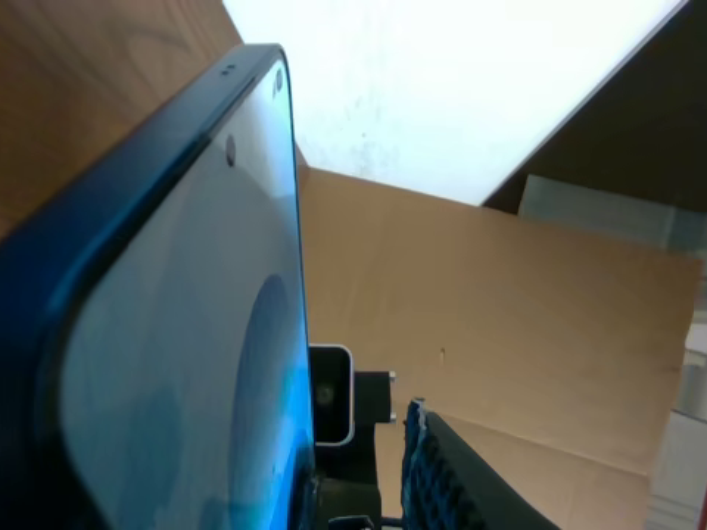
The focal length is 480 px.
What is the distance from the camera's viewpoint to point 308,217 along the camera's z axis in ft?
3.239

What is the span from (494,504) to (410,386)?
89.3 cm

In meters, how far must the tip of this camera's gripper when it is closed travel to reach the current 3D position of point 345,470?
0.124

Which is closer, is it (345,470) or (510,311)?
(345,470)

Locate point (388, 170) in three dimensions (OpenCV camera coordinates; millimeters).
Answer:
(62, -174, 885)

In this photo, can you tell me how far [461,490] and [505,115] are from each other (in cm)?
55.5

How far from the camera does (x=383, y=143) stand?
75.0 cm

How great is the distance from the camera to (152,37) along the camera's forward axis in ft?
1.164

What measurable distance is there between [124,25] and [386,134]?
442 millimetres

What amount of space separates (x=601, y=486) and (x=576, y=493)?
46mm

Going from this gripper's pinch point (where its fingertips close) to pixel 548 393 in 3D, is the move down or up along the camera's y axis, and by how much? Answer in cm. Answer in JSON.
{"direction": "down", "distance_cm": 20.3}

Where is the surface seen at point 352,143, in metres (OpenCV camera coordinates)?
(-0.002, -0.199, 0.786)

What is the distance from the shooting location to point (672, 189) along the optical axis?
2.944ft

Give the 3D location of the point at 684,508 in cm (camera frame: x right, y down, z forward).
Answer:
(170.4, 126.1, 257.1)

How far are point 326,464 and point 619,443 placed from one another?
870mm

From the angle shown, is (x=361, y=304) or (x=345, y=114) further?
(x=361, y=304)

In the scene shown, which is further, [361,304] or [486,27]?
[361,304]

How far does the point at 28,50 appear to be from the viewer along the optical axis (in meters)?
0.247

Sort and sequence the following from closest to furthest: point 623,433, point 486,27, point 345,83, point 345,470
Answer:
1. point 345,470
2. point 486,27
3. point 345,83
4. point 623,433

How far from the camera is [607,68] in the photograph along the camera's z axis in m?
0.430

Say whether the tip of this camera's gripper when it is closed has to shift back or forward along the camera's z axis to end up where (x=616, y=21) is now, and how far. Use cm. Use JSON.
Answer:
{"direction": "forward", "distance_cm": 27.3}

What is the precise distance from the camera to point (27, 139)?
262mm

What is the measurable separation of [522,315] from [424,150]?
0.388 metres

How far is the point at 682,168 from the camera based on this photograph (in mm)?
889

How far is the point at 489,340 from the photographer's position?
92.2 cm

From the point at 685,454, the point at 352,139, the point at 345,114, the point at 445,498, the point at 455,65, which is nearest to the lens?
the point at 445,498

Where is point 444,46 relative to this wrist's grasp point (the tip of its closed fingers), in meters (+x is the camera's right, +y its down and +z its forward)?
(0.091, -0.236, 0.353)
